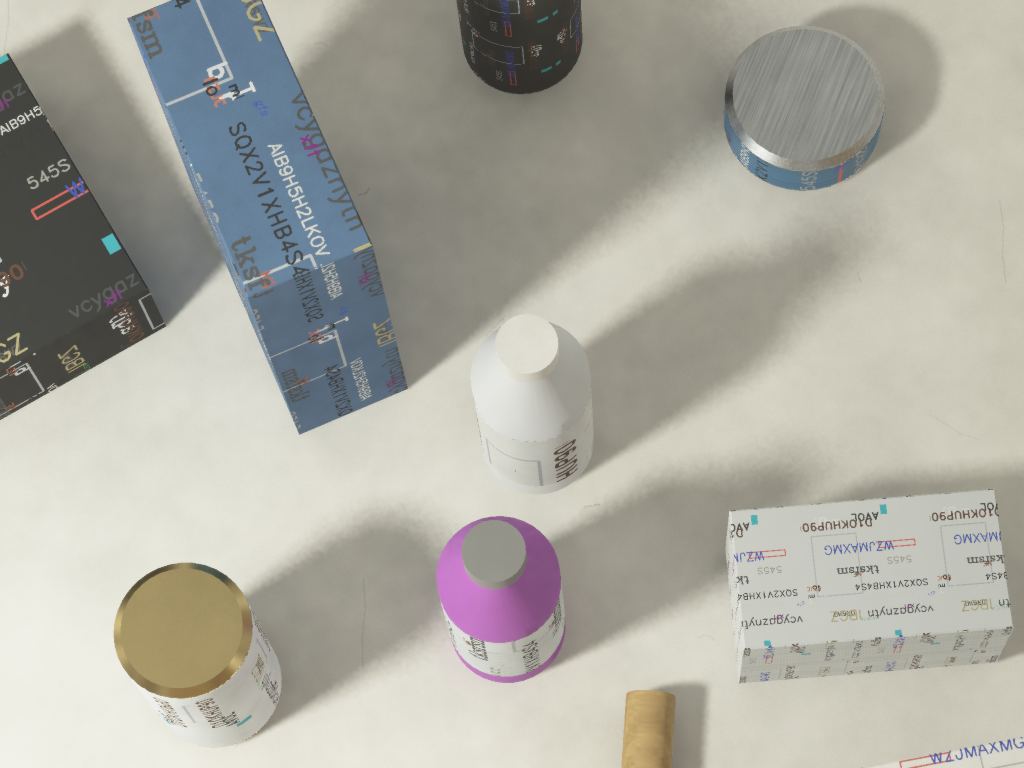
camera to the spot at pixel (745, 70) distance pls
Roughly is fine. 1.5 meters
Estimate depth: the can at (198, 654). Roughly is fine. 1.3 meters
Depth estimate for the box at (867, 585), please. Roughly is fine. 1.4 meters
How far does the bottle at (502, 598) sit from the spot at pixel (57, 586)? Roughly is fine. 0.3 meters
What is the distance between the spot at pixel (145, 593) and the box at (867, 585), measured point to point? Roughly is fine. 0.3 meters
